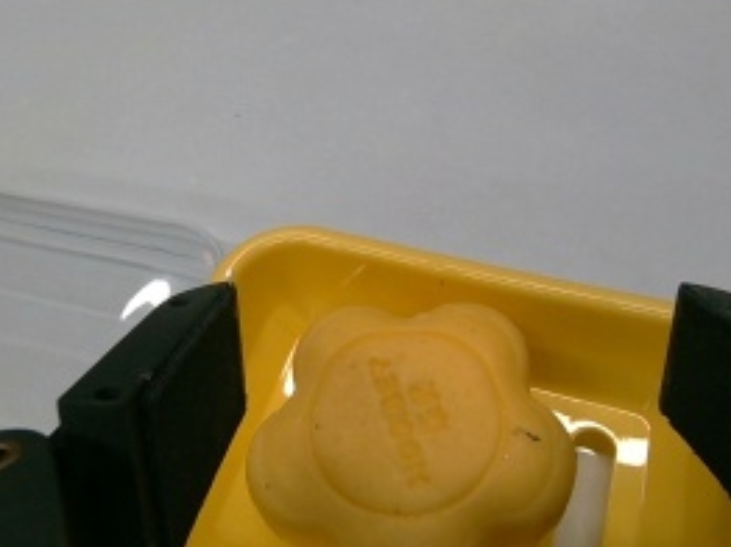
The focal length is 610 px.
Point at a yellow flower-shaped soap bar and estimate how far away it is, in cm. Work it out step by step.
Position in the image: (411, 461)
Endpoints: (316, 542), (521, 337)
Apparent span = √((521 − 316)² + (542 − 337)²) = 290 px
Physical span ≈ 5.7 cm
Distance from the camera = focal length × physical span ÷ apparent span = 610 × 5.7 ÷ 290 = 12.0 cm
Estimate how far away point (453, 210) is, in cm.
20.1
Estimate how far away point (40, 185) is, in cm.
22.3
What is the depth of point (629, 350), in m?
0.142
